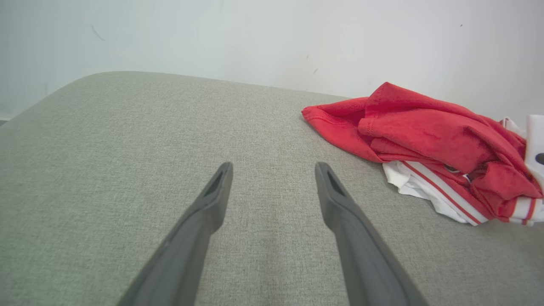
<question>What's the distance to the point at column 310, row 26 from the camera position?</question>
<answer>That's 519 mm.</answer>
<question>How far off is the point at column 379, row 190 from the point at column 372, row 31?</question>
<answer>Close to 494 mm.</answer>
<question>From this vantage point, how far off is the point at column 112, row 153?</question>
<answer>Its depth is about 206 mm.</answer>
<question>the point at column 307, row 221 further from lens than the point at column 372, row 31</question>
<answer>no</answer>
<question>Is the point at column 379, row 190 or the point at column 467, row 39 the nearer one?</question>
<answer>Going with the point at column 379, row 190.</answer>
